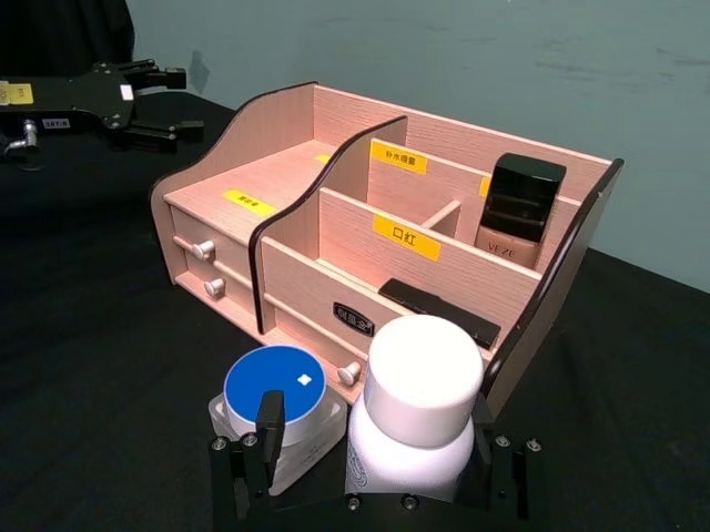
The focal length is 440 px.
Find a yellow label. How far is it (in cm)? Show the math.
Pixel: (411, 238)
Endpoints: (374, 221), (439, 253)
Apparent size = √((439 - 374)² + (253 - 221)²) = 72 px
Actual size ≈ 4.8 cm
Depth = focal length × actual size / apparent size = 440 × 4.8 / 72 = 29.3 cm
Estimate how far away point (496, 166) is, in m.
0.25
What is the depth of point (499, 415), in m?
0.28
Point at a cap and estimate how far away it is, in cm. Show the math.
Pixel: (425, 366)
Endpoints: (414, 444), (432, 316)
Apparent size = √((432 - 414)² + (444 - 316)²) = 129 px
Actual size ≈ 4.0 cm
Depth = focal length × actual size / apparent size = 440 × 4.0 / 129 = 13.6 cm
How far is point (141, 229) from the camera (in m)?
0.45
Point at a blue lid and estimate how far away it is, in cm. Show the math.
Pixel: (286, 368)
Endpoints: (225, 384), (325, 384)
Apparent size = 325 - 225 = 100 px
Actual size ≈ 5.3 cm
Depth = focal length × actual size / apparent size = 440 × 5.3 / 100 = 23.3 cm
